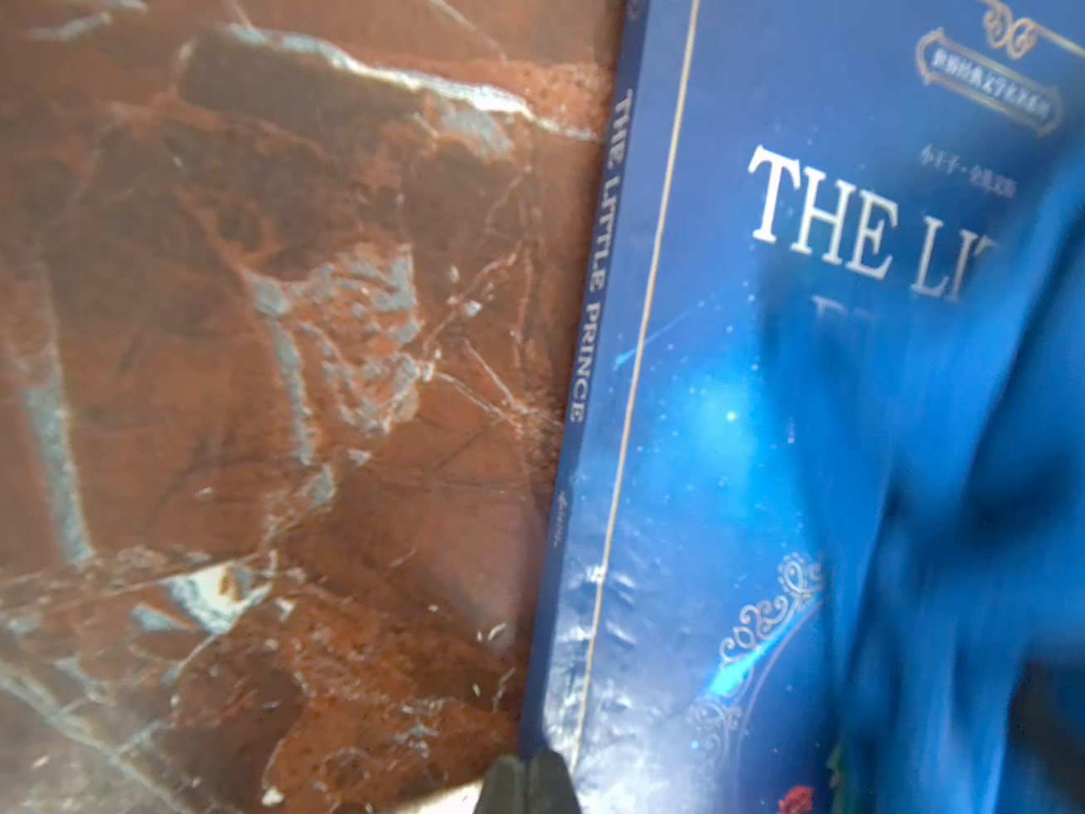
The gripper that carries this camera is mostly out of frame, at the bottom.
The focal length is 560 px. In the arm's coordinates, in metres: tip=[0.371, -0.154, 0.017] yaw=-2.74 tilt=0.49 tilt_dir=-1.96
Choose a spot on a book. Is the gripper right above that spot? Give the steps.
Book: pixel (836, 126)
Spot straight below the gripper: (512, 752)
Gap right in the picture: about 0.063 m
Gap up in the picture: about 0.108 m
Picture right, in the arm's axes = (cos(yaw), sin(yaw)) = (cos(-2.74), sin(-2.74)) = (-0.920, -0.391)
Picture up, in the arm's axes = (-sin(yaw), cos(yaw)) = (0.391, -0.920)
Move = gap right * picture right + gap up * picture up = 0.063 * (-0.920, -0.391) + 0.108 * (0.391, -0.920) = (-0.016, -0.124) m
Target = tip + move = (0.371, -0.154) + (-0.016, -0.124) = (0.355, -0.278) m
Distance to move = sqrt((-0.016)^2 + (-0.124)^2) = 0.125 m
Lined up (within 0.02 m)? 0.125 >= 0.02, so no
